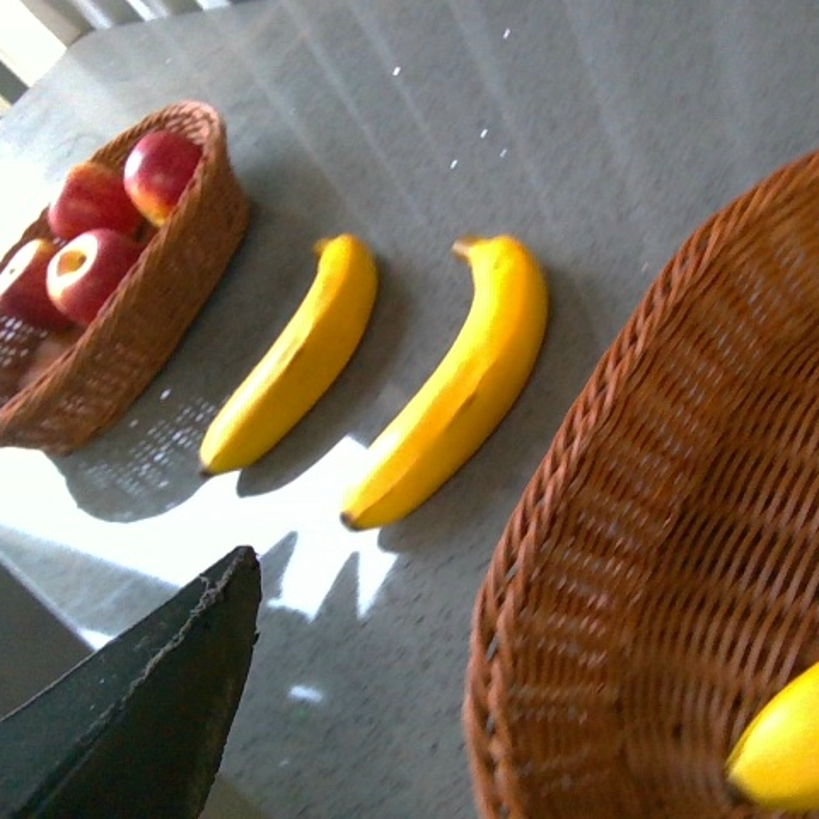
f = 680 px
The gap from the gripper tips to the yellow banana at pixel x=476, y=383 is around 21.7 centimeters.
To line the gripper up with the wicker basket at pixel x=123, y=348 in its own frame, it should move 25.2 centimeters to the left and 11.7 centimeters down.
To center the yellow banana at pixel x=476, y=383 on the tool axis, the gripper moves 1.3 centimeters to the left and 7.4 centimeters down.
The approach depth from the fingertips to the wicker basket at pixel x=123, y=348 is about 33.7 centimeters.
